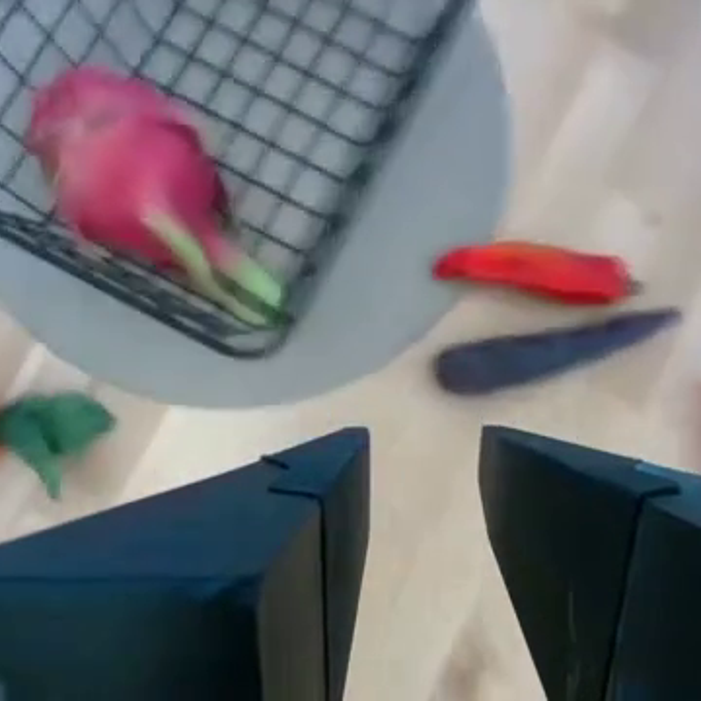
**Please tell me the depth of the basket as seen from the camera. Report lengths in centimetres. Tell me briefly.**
It's roughly 43.6cm from the lens.

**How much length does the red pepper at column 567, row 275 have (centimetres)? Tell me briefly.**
Roughly 12.9cm at its longest.

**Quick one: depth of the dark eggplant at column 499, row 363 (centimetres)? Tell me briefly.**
I'd say 39.5cm.

